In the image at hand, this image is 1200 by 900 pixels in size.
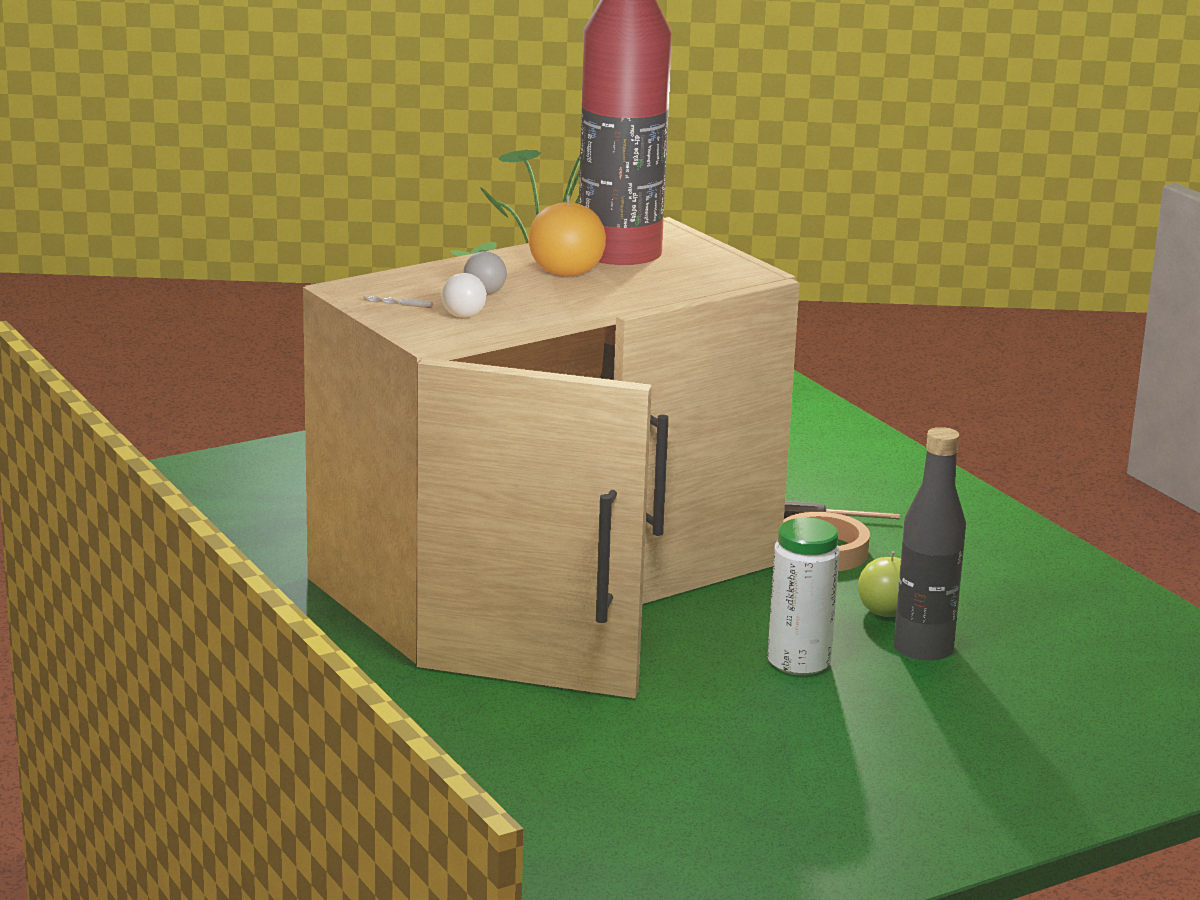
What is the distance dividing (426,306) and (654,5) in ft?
1.243

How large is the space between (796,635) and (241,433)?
8.244 ft

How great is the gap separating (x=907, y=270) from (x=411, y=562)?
3256mm

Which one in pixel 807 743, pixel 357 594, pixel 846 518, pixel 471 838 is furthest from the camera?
pixel 846 518

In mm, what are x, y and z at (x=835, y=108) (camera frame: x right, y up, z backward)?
(499, 724, -5395)

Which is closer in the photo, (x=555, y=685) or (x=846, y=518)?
(x=555, y=685)

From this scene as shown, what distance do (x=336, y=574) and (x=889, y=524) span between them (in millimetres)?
628

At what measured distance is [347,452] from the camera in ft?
8.195

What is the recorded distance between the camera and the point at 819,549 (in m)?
2.416

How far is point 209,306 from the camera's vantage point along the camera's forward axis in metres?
5.417

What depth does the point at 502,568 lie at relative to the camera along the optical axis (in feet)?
7.853

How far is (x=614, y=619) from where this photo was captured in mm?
2387

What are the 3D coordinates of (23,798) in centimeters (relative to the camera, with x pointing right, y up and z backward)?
(-67.3, -40.7, -297.1)

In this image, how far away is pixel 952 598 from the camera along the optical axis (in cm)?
249.0

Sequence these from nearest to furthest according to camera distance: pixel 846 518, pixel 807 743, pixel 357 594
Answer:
1. pixel 807 743
2. pixel 357 594
3. pixel 846 518

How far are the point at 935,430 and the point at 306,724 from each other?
0.697 m

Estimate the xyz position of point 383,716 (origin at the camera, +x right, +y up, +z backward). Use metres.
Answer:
(-0.169, -0.209, -1.991)

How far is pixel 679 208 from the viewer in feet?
18.006

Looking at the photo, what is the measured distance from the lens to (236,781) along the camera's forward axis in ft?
7.586

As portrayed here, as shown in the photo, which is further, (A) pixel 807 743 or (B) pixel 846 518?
(B) pixel 846 518

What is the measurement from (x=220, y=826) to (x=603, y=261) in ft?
2.258

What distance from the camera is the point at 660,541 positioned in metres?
2.580

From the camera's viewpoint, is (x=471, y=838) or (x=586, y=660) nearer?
(x=471, y=838)
